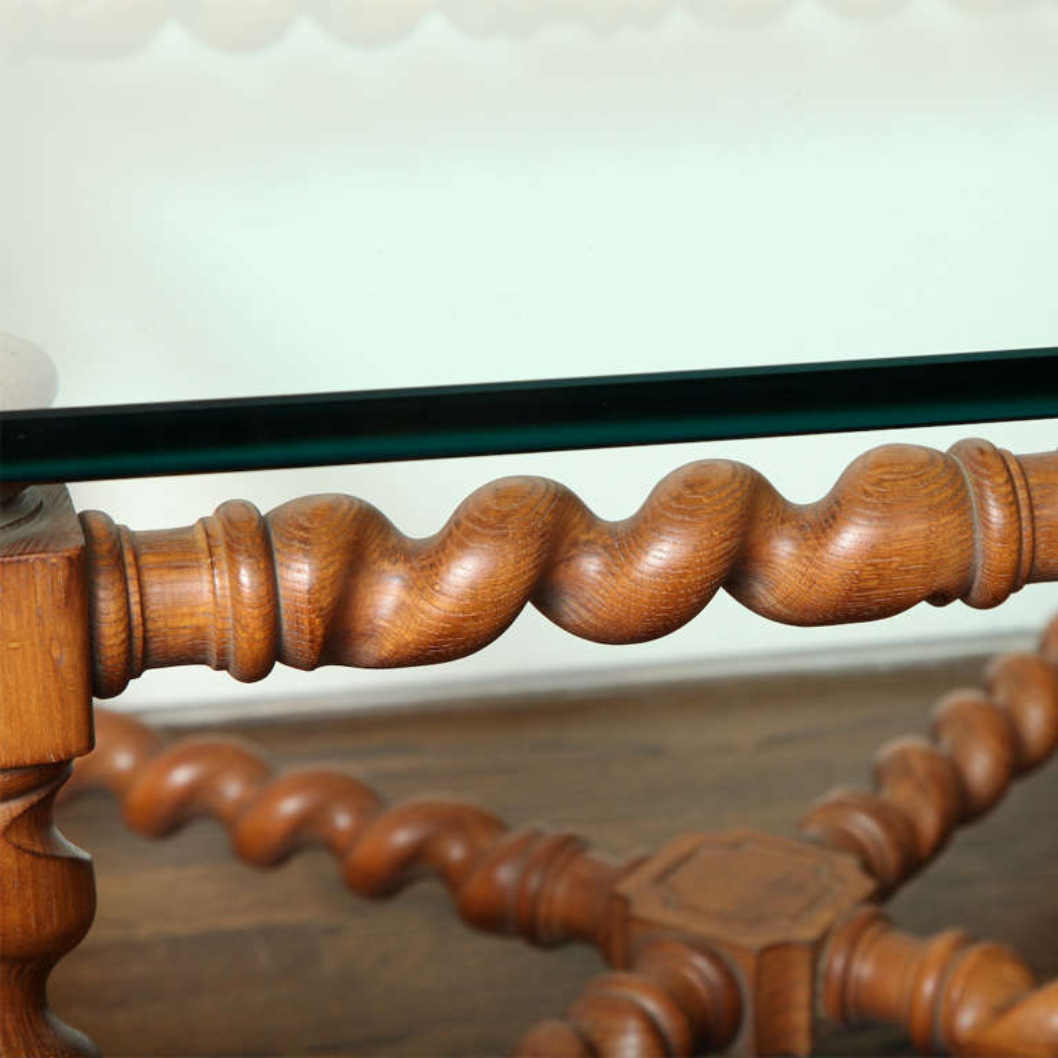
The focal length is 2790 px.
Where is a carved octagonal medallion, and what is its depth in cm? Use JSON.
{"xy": [747, 919], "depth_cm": 123.1}
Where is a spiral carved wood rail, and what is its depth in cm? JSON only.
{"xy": [351, 832], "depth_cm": 136.0}
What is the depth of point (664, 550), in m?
0.969
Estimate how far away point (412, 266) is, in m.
0.999
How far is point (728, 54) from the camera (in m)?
1.097
